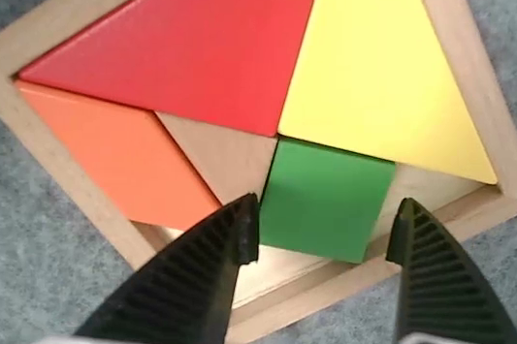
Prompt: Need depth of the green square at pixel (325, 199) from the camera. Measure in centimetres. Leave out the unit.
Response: 13.7

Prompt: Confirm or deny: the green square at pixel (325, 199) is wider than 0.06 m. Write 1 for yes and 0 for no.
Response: 0

